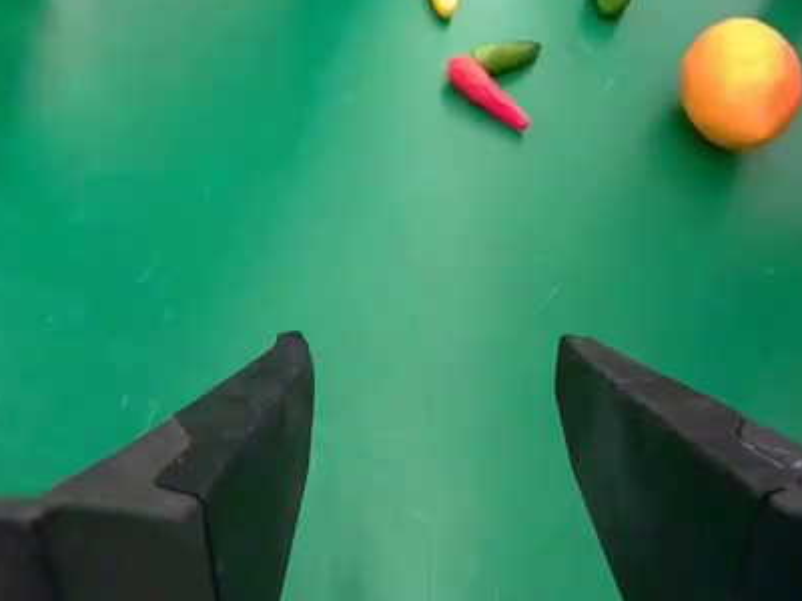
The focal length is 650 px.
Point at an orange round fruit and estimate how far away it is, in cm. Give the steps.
Location: (740, 71)
Edges: (742, 19), (742, 149)
Span in the image = 149 − 19 = 130 px
True span ≈ 6.8 cm
Depth = focal length × true span ÷ span in the image = 650 × 6.8 ÷ 130 = 34.0 cm
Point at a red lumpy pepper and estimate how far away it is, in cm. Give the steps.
Location: (474, 83)
Edges: (451, 59), (522, 130)
Span in the image = √((522 − 451)² + (130 − 59)²) = 100 px
True span ≈ 5.4 cm
Depth = focal length × true span ÷ span in the image = 650 × 5.4 ÷ 100 = 35.1 cm
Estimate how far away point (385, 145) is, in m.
0.324
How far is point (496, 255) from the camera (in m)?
0.293
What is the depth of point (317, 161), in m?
0.311
